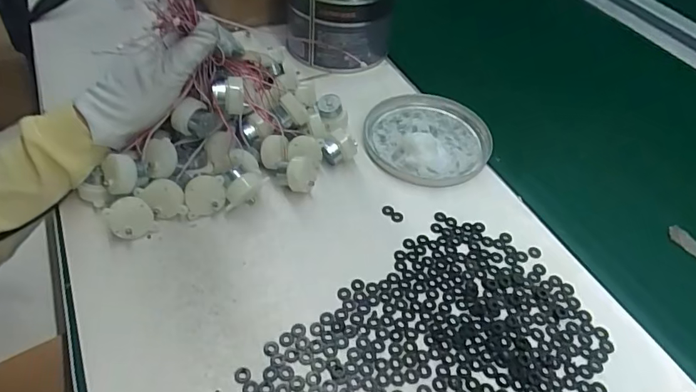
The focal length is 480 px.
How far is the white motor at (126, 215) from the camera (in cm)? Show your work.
Edges: (108, 227), (151, 210)
Physical size ≈ 3.9 cm
Size in the image = √((151 - 108)² + (227 - 210)²) = 46 px
Distance from the camera = focal length · physical size / size in the image = 480 · 3.9 / 46 = 40.7 cm
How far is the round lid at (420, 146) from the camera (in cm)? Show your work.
Edges: (362, 142), (493, 142)
Physical size ≈ 13.8 cm
Size in the image = 493 - 362 = 131 px
Distance from the camera = focal length · physical size / size in the image = 480 · 13.8 / 131 = 50.6 cm
